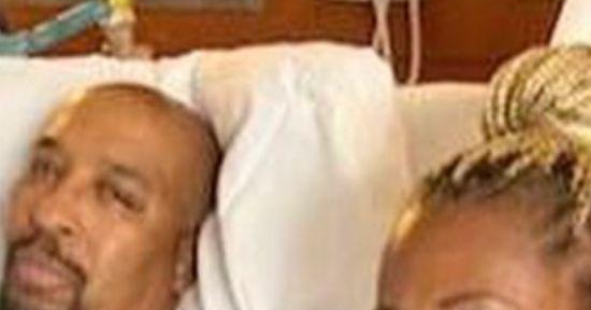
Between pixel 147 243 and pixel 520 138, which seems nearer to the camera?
pixel 520 138

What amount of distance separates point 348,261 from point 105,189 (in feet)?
0.94

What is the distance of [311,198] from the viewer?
162cm

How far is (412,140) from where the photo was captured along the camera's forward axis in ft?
5.46

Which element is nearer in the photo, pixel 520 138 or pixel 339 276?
pixel 520 138

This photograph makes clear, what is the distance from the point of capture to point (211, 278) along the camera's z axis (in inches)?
66.6

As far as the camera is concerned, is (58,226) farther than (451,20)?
No

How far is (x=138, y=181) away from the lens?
1734 mm

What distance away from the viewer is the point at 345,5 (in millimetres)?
2438

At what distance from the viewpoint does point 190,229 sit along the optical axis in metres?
1.76

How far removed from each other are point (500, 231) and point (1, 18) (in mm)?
1601

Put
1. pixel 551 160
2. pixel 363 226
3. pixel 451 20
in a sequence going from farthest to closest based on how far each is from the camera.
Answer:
pixel 451 20 > pixel 363 226 > pixel 551 160

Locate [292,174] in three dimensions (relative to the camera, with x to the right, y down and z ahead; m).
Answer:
(0.00, 0.02, 1.63)

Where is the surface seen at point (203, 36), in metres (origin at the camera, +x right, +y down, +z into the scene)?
(-0.14, -0.18, 2.54)

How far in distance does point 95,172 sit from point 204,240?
0.13 m

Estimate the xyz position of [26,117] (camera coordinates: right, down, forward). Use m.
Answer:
(-0.29, -0.04, 1.84)

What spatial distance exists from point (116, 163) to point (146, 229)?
0.08 metres

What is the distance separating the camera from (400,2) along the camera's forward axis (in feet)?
7.81

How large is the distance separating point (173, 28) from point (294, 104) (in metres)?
0.98

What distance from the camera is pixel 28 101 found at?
1834 millimetres

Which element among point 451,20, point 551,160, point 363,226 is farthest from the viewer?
point 451,20

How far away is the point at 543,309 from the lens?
1156 mm

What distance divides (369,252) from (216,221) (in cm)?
18
